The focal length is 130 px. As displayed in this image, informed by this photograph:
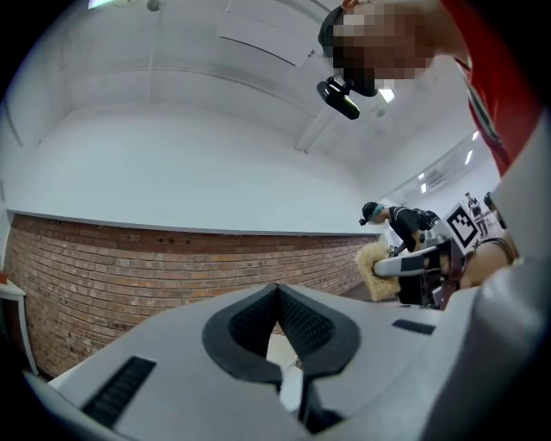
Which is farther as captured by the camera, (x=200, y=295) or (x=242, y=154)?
(x=242, y=154)

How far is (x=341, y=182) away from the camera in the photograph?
7.352 feet

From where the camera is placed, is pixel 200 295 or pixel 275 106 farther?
pixel 275 106

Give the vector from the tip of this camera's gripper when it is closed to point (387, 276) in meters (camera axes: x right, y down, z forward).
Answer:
(0.158, 0.030, 0.038)

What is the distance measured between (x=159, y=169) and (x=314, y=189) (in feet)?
5.517

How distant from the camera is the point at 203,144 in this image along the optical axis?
1107mm

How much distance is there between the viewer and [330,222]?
150.9cm

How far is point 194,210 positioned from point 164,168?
1.560 ft

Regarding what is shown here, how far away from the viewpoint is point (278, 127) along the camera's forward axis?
75.75 inches

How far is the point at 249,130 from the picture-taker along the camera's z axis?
1.574m

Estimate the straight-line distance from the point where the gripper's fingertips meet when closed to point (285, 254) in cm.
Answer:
111.6

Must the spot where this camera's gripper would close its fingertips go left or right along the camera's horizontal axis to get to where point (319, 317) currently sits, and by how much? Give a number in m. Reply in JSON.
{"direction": "right", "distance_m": 0.017}

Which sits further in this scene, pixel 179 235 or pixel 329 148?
pixel 329 148

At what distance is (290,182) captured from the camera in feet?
4.817

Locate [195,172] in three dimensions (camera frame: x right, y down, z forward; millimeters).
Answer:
(-664, -395, 946)

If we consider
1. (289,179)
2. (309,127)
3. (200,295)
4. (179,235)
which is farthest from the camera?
(309,127)

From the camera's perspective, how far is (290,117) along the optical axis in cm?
179.3

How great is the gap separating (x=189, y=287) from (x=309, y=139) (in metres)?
2.383

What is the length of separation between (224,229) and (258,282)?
488 mm

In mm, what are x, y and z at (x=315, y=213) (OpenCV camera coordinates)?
(460, -81, 1443)

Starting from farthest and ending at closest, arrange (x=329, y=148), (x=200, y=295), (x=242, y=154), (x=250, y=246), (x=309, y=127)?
(x=329, y=148) > (x=309, y=127) > (x=242, y=154) > (x=250, y=246) > (x=200, y=295)

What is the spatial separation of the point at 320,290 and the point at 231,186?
1.325 metres

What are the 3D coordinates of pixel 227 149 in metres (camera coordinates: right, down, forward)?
(-0.498, -0.747, 1.228)

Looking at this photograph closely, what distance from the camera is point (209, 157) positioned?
3.544ft

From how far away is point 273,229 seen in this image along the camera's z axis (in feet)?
3.532

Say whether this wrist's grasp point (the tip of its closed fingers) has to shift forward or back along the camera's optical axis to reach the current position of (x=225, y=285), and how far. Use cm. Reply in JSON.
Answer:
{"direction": "forward", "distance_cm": 73.2}

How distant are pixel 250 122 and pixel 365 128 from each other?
7.584ft
